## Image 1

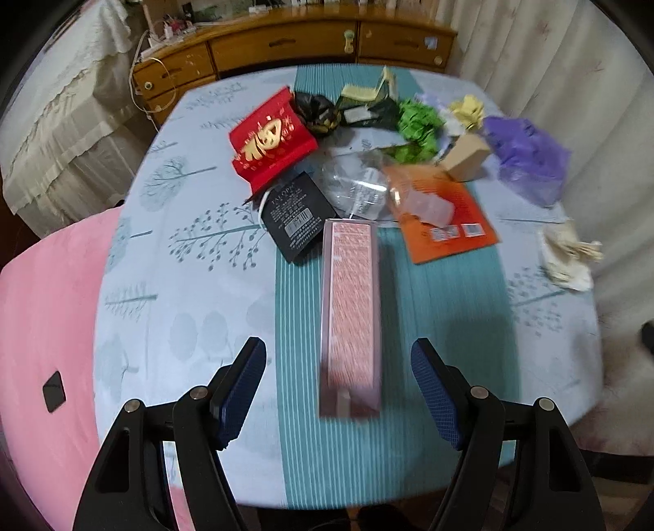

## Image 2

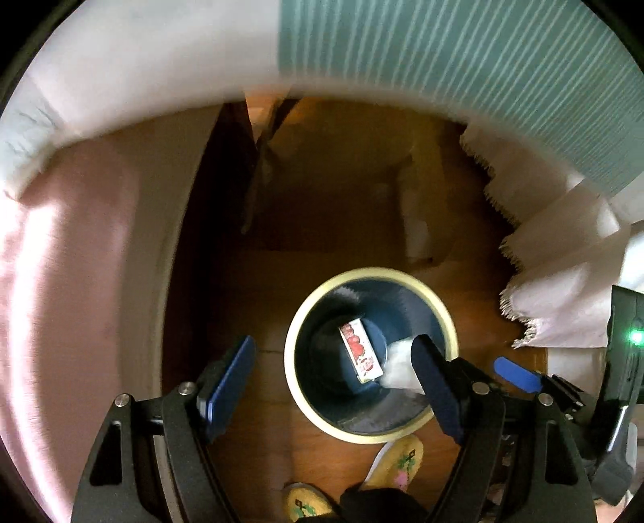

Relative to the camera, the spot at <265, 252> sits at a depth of 17.6 inches.
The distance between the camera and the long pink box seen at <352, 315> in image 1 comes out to 6.2 inches.
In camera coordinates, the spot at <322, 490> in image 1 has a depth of 6.1 inches.
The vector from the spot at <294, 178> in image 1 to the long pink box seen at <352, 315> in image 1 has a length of 5.7 inches.
